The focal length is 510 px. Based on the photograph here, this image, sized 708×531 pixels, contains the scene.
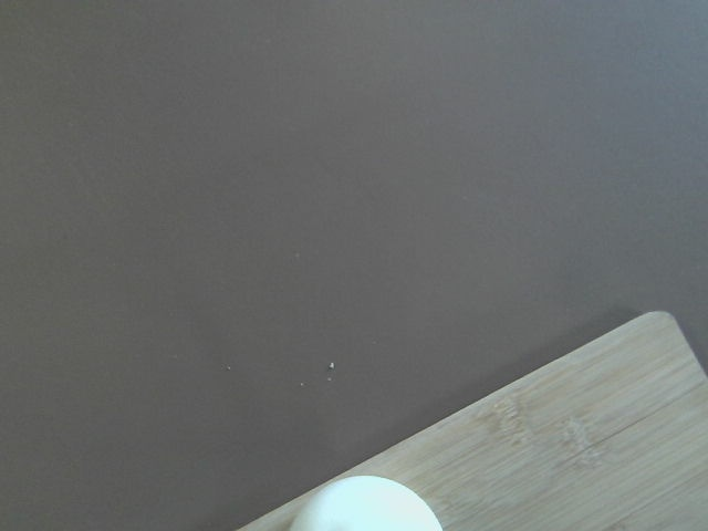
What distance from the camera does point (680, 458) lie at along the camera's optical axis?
8.53 inches

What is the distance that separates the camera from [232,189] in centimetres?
23.8

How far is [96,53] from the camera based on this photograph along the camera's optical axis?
9.58 inches

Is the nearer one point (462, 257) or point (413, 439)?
point (413, 439)

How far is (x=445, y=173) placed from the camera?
9.61 inches

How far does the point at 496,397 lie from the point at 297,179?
131 mm

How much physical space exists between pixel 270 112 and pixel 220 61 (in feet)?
0.114

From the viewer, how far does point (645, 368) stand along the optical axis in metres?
0.222

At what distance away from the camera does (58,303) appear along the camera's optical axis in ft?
0.748

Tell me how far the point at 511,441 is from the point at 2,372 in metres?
0.221

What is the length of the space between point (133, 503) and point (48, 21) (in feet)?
0.742

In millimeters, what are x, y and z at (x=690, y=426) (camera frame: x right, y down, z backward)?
(144, 68, -219)

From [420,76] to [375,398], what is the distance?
0.154 m

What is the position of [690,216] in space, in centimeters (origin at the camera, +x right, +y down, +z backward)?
(16.2, -2.5, -24.7)

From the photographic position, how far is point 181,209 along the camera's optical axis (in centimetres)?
23.6

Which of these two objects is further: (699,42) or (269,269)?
(699,42)

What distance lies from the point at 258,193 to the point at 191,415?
0.340 ft

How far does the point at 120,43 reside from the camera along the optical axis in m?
0.245

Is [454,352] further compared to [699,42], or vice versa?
[699,42]

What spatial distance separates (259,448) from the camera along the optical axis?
0.224 meters

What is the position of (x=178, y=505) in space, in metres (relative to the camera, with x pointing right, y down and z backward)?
(-0.075, 0.101, -0.219)
